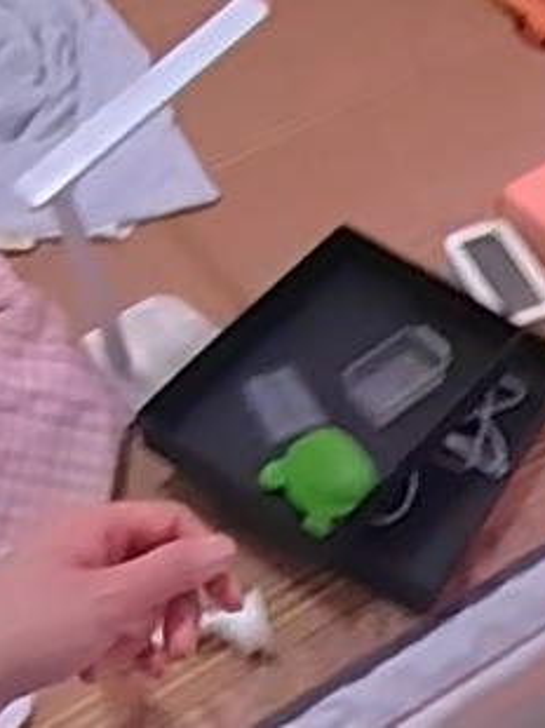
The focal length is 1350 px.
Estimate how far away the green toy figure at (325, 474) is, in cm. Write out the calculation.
Edges: (301, 527), (371, 458)
True size ≈ 8.5 cm
Apparent size = √((371 - 301)² + (527 - 458)²) = 98 px
Depth = focal length · true size / apparent size = 1350 · 8.5 / 98 = 117.1 cm
